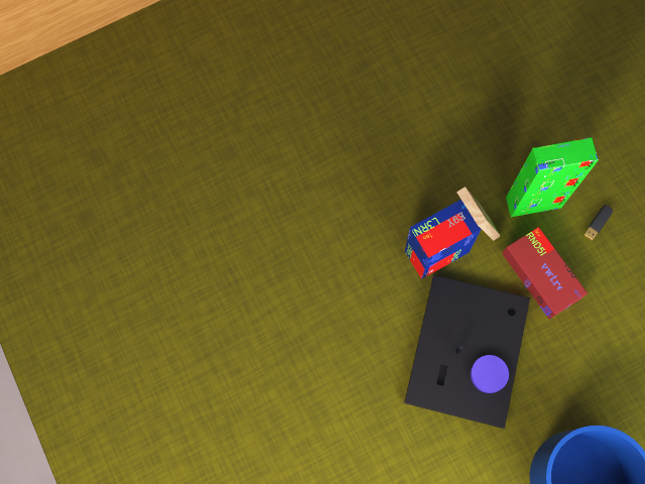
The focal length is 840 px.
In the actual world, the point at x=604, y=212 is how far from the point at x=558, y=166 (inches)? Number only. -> 7
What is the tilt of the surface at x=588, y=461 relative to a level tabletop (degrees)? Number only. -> 0
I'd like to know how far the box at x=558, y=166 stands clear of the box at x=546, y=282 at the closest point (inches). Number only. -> 1
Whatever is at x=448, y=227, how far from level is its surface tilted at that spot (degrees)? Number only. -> 0
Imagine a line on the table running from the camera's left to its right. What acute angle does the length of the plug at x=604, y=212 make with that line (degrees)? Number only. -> 53
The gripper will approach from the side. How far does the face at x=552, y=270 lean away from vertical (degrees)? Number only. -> 90
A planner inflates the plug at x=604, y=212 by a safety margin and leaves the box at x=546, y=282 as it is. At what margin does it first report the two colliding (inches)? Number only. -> 2
